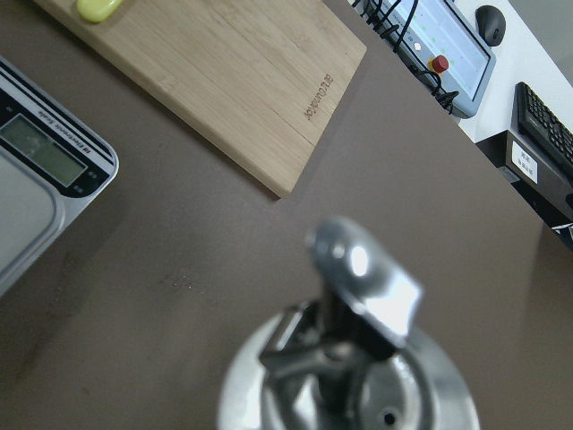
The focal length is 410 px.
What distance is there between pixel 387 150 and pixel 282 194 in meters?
0.178

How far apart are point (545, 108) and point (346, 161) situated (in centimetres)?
77.3

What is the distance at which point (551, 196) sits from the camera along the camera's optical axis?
2.574 feet

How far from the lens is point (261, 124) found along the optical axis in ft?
1.279

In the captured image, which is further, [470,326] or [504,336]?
[504,336]

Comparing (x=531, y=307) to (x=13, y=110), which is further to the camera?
(x=531, y=307)

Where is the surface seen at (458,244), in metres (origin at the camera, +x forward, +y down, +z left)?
(0.536, 0.039, -0.222)

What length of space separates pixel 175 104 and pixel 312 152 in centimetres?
13.9

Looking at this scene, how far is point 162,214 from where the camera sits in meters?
0.334

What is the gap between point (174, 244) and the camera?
33.3 cm

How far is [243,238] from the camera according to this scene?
0.368m

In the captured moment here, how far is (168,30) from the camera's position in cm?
35.9

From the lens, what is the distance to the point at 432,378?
0.220 m

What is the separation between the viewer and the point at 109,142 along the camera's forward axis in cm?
32.5

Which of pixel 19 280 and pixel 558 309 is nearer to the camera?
pixel 19 280

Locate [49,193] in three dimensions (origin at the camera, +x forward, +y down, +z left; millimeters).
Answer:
(261, -12, 150)

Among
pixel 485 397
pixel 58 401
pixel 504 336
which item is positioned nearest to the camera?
pixel 58 401

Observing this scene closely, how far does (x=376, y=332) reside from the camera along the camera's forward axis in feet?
0.650

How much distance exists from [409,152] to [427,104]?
95mm

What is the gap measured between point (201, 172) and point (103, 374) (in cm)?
17.3

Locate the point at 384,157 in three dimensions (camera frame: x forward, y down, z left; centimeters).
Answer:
(49.8, -6.8, -11.7)

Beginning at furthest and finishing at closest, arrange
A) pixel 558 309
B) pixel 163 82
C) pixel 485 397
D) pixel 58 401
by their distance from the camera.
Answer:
pixel 558 309 → pixel 485 397 → pixel 163 82 → pixel 58 401

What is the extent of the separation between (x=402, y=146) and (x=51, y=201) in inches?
15.74
